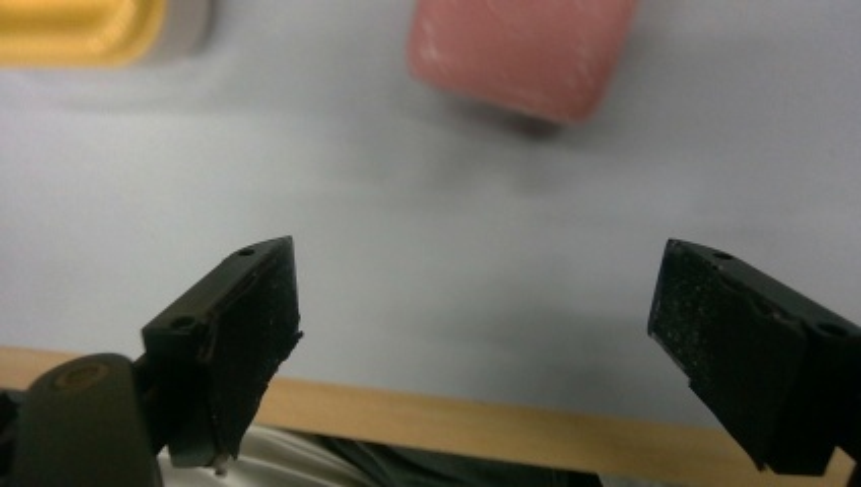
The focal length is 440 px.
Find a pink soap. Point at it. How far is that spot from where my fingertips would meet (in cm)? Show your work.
Where the fingertips would meet: at (464, 268), depth ≈ 11.2 cm
Pink soap: at (520, 53), depth ≈ 10.6 cm
Ahead = object depth - fingertip depth = 10.6 - 11.2 = -0.6 cm
Right of the fingertips ≈ 1.3 cm
Down from the fingertips ≈ -5.2 cm
Straight-line distance = √(ahead² + right² + down²) = √((-0.6)² + 1.3² + (-5.2)²) = 5.4 cm
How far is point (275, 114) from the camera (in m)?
0.150
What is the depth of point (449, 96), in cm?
14.0
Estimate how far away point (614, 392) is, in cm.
16.7
